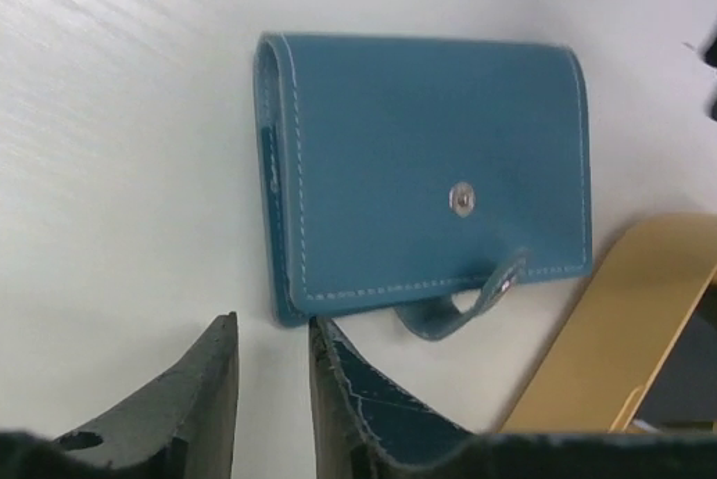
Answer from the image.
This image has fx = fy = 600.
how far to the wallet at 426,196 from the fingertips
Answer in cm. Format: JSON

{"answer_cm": 5.4}

